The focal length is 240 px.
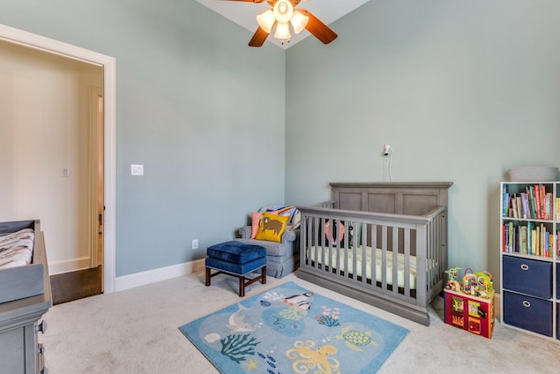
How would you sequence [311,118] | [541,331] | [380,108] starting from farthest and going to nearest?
[311,118] > [380,108] > [541,331]

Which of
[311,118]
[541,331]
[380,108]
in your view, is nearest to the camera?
[541,331]

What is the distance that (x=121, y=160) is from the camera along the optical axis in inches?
99.6

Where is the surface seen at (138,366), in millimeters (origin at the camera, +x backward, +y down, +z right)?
(-1499, 1101, -871)

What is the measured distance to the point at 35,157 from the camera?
2.88 meters

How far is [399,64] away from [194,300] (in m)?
3.30

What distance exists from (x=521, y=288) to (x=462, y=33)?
2.28 meters

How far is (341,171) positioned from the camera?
3.32 meters

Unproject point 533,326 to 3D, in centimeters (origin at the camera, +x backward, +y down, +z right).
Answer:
(-181, 104, 188)

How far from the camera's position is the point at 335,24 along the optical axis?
333 cm

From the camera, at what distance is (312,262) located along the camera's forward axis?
281cm

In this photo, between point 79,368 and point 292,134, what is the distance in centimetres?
352

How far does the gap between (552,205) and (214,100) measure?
3.45 m

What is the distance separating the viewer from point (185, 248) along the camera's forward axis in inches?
119

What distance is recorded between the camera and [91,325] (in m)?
1.92

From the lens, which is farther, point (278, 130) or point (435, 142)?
point (278, 130)

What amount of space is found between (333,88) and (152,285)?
3.33 meters

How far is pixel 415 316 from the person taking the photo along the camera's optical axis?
1.96 meters

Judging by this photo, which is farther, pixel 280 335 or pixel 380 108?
pixel 380 108

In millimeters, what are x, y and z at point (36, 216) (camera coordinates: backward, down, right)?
(-2899, 350, -2884)

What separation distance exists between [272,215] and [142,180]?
155 cm

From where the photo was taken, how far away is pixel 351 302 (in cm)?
229

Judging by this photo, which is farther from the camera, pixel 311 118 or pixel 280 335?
pixel 311 118
